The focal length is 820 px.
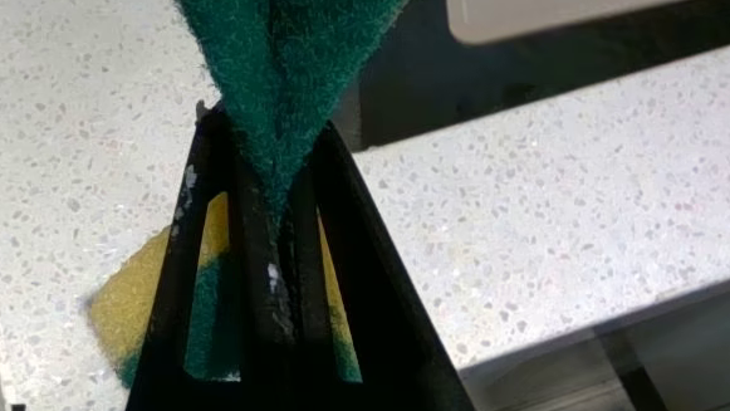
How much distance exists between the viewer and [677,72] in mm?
407

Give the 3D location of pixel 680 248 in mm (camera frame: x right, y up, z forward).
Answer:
(126, -17, 369)

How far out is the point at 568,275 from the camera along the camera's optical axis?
0.356 m

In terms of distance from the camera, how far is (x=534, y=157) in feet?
1.233

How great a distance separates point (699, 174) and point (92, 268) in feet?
0.861

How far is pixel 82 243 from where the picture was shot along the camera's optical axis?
1.071ft

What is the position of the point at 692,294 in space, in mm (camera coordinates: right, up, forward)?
(129, -35, 364)

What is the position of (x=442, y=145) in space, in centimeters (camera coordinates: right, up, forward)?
(3.2, 2.7, 37.1)

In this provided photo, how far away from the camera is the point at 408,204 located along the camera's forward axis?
35.7 cm

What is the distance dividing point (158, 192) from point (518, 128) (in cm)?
16.2

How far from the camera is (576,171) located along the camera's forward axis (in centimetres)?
37.6

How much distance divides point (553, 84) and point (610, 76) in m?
0.029

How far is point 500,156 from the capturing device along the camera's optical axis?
0.373m

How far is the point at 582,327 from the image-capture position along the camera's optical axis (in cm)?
34.8

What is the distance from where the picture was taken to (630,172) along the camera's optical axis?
38.0 cm
